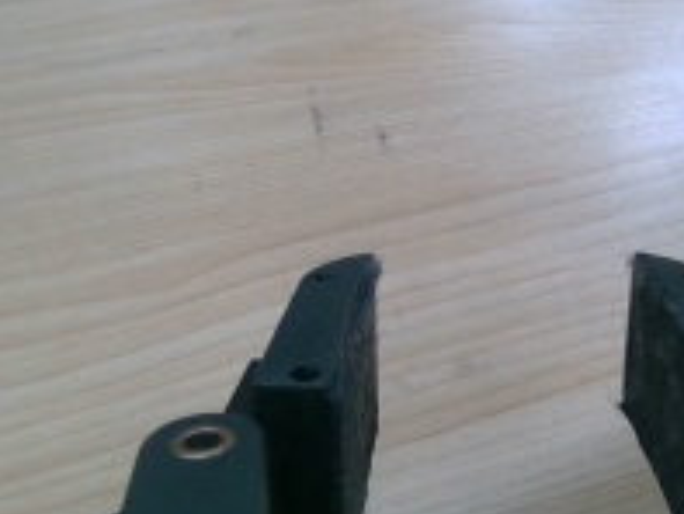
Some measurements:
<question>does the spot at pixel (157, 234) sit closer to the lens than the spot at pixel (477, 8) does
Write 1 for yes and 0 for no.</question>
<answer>1</answer>
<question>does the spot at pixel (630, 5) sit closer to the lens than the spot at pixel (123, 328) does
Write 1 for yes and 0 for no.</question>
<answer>0</answer>
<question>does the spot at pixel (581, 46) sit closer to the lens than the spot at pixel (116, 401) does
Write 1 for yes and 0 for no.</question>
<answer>0</answer>
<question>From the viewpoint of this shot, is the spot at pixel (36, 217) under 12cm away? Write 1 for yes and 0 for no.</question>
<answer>0</answer>
